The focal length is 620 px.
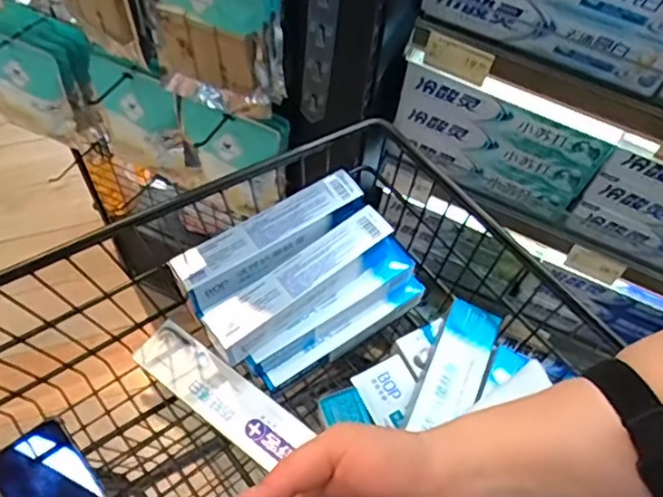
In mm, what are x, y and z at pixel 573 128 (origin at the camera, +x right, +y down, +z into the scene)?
(243, -121, 621)

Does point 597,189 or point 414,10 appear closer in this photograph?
point 414,10

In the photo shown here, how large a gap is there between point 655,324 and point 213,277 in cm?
64.6

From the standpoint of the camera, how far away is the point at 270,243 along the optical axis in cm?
58.1

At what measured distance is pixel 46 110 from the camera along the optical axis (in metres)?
0.843

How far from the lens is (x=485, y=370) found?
57.5 cm

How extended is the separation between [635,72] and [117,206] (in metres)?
0.963

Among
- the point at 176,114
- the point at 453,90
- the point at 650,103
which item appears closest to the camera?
the point at 650,103

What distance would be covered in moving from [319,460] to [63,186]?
59.53 inches

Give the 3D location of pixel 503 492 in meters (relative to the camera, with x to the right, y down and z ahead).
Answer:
(0.085, 0.121, 0.306)

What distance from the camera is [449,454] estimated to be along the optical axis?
31.5cm

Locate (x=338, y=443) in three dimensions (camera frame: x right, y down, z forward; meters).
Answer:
(0.004, 0.100, 0.315)

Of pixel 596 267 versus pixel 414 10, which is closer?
pixel 414 10

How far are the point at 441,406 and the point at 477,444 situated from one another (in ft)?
0.788

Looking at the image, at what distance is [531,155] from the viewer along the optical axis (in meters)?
0.698

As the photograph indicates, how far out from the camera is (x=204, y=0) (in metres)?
0.542

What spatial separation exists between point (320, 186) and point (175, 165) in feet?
1.018

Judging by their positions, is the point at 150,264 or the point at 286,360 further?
the point at 150,264

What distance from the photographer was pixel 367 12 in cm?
57.0

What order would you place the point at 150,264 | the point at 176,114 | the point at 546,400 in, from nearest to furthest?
the point at 546,400
the point at 176,114
the point at 150,264

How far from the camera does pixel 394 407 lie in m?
0.601

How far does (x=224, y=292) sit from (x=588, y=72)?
39.5 cm

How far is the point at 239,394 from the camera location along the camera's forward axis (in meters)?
0.604
